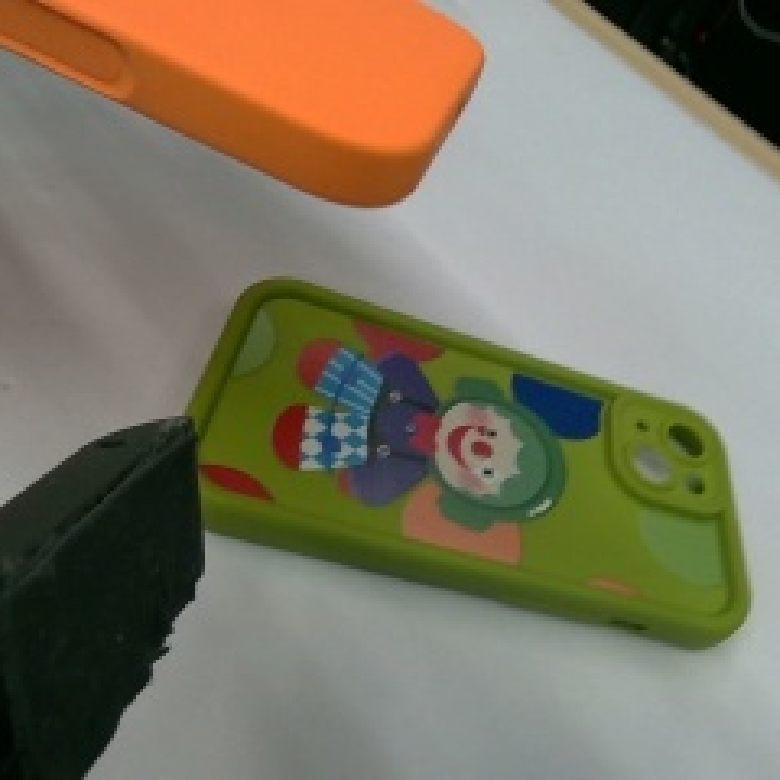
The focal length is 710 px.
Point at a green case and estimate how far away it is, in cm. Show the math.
Position in the image: (417, 456)
Endpoints: (197, 391), (736, 526)
Span in the image = sqrt((736 - 197)**2 + (526 - 391)**2) = 556 px
Real span ~ 14.9 cm
Depth = focal length * real span / span in the image = 710 * 14.9 / 556 = 19.0 cm
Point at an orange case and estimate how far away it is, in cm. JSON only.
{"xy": [316, 86], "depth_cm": 10.6}
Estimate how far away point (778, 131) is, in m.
1.403
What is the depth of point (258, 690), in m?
0.145
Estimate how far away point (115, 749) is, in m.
0.132
